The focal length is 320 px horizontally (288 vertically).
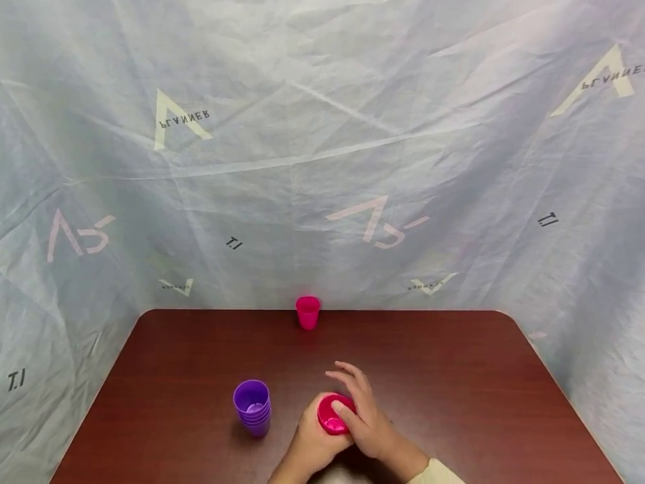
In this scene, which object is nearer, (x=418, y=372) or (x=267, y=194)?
(x=267, y=194)

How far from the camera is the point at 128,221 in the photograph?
0.62 m

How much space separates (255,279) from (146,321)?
14.76 inches

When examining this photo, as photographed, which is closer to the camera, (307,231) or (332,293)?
(307,231)

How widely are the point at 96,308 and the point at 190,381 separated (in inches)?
10.87

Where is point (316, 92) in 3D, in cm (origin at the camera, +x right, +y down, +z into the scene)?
(-0.9, -22.2, 42.7)

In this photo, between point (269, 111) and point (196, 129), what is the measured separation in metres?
0.12

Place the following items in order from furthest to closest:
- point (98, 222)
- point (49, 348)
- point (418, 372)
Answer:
point (418, 372), point (98, 222), point (49, 348)

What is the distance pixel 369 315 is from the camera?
35.30 inches

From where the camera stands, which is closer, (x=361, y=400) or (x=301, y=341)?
(x=361, y=400)

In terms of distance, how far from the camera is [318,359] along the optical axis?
0.77m

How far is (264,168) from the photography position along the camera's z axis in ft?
1.67

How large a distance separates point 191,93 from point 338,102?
203 mm

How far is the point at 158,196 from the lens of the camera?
1.816 feet

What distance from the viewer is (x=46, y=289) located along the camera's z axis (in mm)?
483

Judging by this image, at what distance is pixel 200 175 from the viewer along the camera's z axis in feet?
1.69

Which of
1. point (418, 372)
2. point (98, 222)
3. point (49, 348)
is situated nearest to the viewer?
point (49, 348)

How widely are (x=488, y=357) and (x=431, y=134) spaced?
1.977ft

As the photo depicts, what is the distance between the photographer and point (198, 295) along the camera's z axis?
0.82 m

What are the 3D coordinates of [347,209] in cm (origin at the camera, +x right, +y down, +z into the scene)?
(4.3, -6.5, 58.6)

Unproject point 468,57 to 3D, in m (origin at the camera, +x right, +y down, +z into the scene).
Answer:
(0.189, -0.268, 0.443)

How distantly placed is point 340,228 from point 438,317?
48.2 centimetres

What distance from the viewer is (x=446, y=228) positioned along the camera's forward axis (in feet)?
2.19
